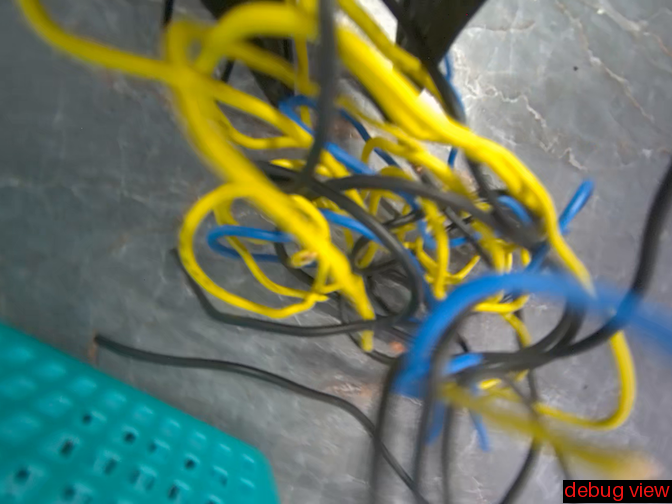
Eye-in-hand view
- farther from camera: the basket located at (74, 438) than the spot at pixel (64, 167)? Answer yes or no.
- no
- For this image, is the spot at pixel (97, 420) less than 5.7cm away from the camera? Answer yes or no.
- no
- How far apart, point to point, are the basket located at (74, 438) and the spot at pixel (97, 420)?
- 1.1cm
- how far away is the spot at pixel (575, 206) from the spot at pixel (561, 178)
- 1.5cm
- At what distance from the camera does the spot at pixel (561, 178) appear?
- 13.6cm
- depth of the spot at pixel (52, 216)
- 10.8cm
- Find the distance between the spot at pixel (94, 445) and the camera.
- 7.7cm
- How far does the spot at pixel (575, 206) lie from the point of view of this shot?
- 13.7cm
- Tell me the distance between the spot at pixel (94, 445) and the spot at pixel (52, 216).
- 7.9cm
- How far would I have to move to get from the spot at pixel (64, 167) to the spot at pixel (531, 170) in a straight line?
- 19.4cm
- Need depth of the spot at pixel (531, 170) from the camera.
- 13.3cm
